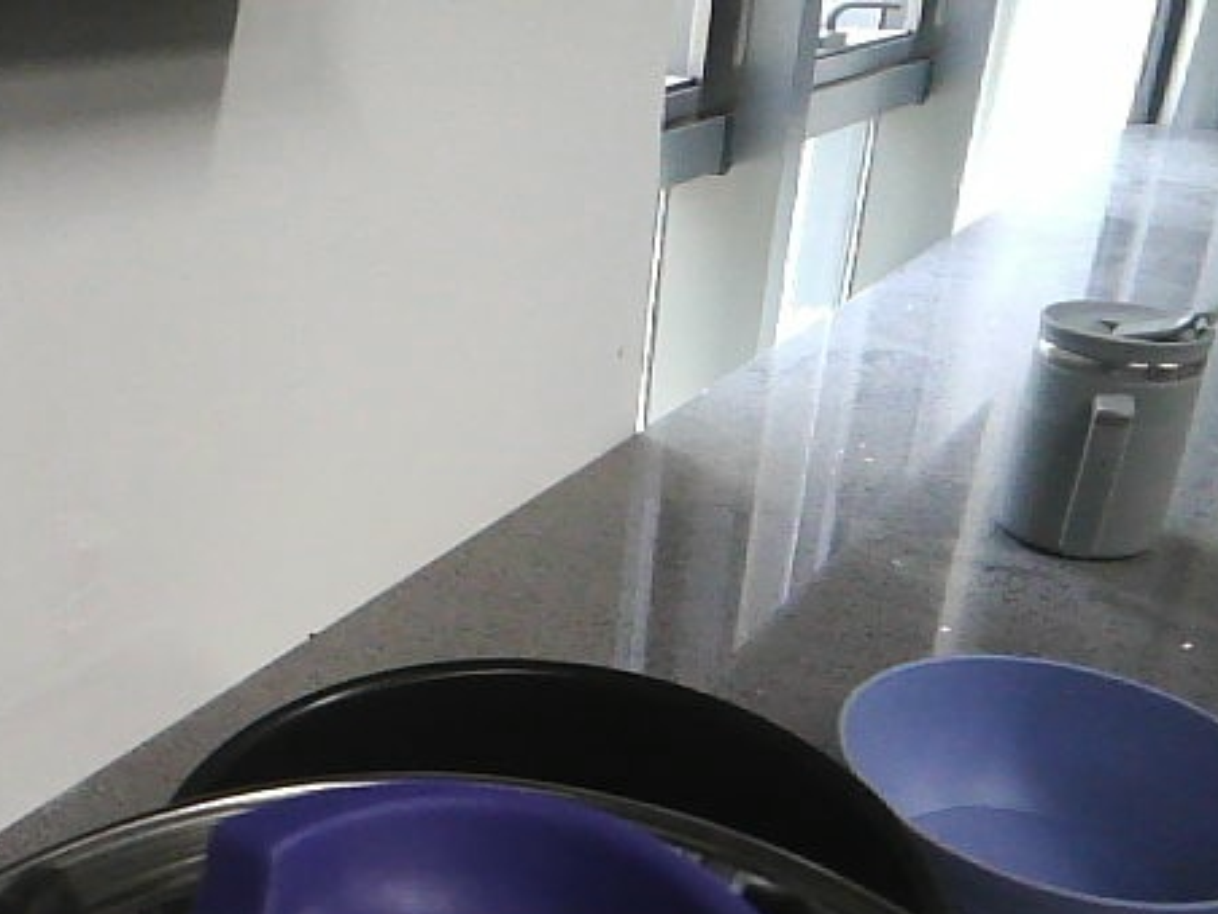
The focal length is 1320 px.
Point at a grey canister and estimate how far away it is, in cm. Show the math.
Pixel: (1116, 376)
Endpoints: (1070, 557), (1132, 305)
Apparent size = √((1132 − 1070)² + (557 − 305)²) = 260 px
Physical size ≈ 14.0 cm
Distance from the camera = focal length × physical size ÷ apparent size = 1320 × 14.0 ÷ 260 = 71.1 cm
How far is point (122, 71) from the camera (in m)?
0.460
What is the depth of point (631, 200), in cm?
80.2
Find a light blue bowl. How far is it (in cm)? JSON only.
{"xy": [1092, 815], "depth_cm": 50.6}
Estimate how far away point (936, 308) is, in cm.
116.5
